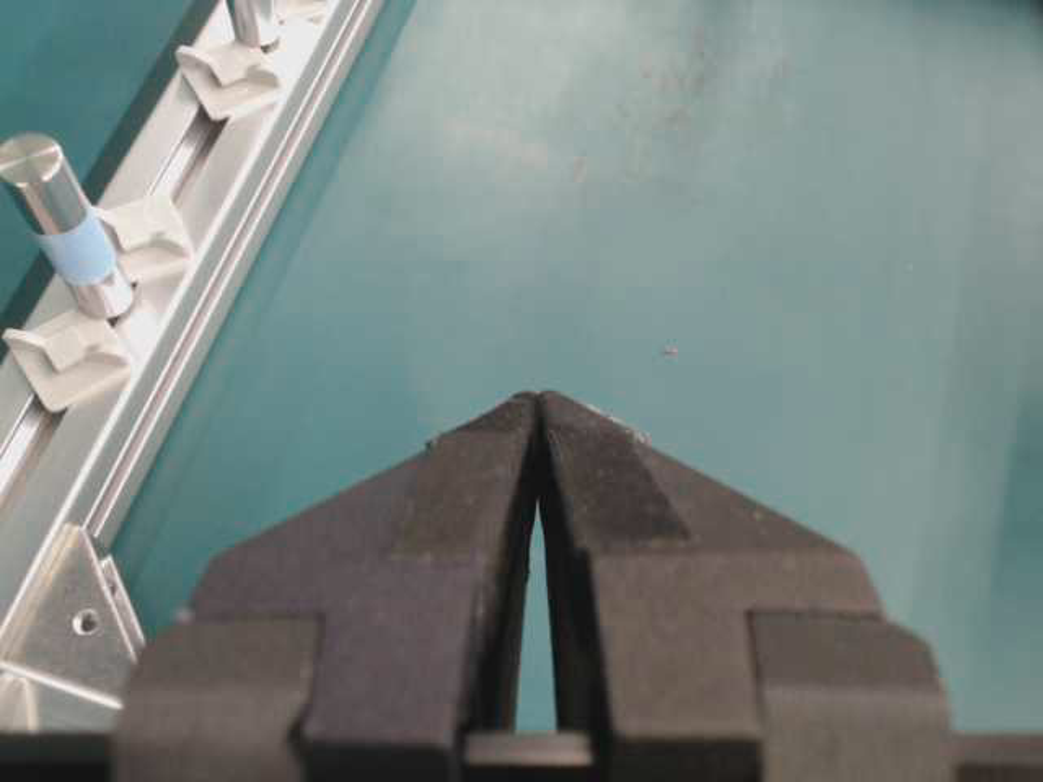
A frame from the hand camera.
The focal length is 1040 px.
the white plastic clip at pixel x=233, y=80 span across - 0.02m
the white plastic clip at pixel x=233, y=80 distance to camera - 0.25m
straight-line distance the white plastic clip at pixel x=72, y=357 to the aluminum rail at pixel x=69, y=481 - 0.03m
